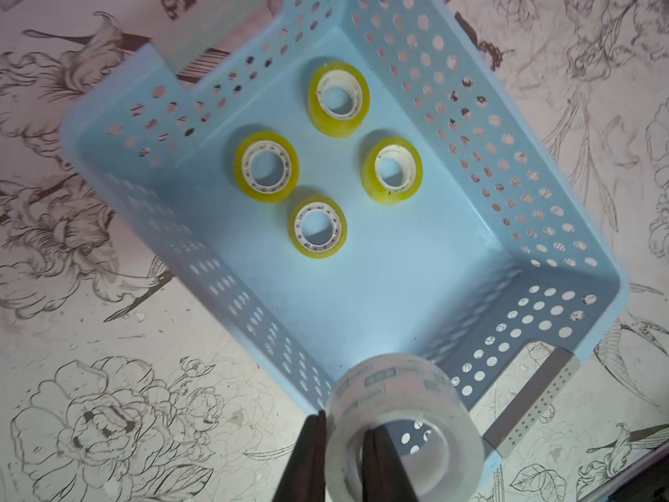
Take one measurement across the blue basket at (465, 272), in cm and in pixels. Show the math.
Actual span ~ 28.2 cm
Opposite edges: (236, 52), (478, 399)
Apparent span = sqrt((478 - 236)**2 + (399 - 52)**2) = 423 px
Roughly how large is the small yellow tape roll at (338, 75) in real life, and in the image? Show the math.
Actual span ~ 4.7 cm
Opposite edges: (309, 95), (369, 104)
Apparent span = sqrt((369 - 309)**2 + (104 - 95)**2) = 61 px
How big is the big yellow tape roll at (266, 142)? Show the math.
Actual span ~ 4.7 cm
Opposite edges: (234, 167), (298, 167)
Apparent span = 298 - 234 = 64 px
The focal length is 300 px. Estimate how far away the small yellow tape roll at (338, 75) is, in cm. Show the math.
Distance from the camera = focal length * actual span / apparent span = 300 * 4.7 / 61 = 23.1 cm
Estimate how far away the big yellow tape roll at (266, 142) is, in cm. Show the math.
Distance from the camera = focal length * actual span / apparent span = 300 * 4.7 / 64 = 22.0 cm
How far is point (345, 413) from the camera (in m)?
0.084
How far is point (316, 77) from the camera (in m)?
0.230
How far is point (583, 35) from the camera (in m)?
0.298
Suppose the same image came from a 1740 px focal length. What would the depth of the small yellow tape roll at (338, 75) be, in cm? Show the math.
Distance from the camera = focal length * actual span / apparent span = 1740 * 4.7 / 61 = 134.1 cm
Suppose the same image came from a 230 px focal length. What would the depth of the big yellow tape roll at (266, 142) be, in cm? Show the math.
Distance from the camera = focal length * actual span / apparent span = 230 * 4.7 / 64 = 16.9 cm
